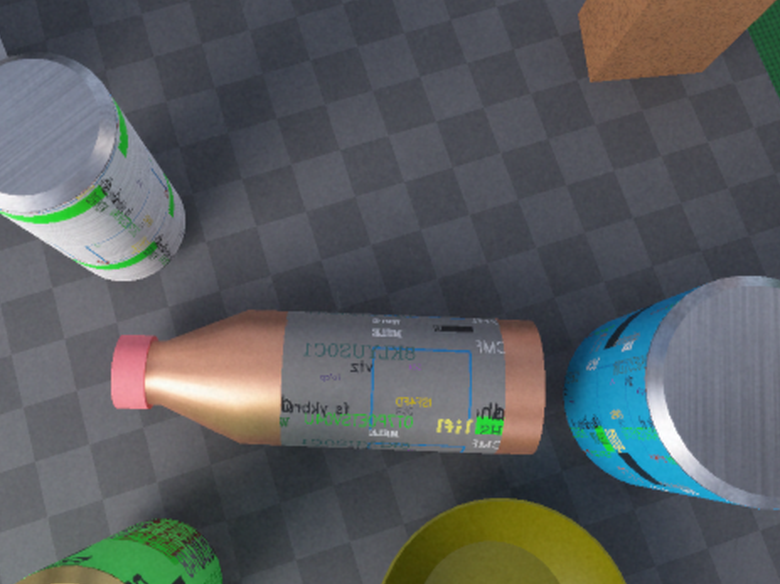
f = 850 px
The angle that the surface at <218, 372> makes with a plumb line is 67°.
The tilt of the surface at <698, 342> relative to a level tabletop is 0°.
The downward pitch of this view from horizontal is 80°.
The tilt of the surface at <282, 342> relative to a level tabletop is 27°.
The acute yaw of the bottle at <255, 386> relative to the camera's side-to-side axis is 2°.
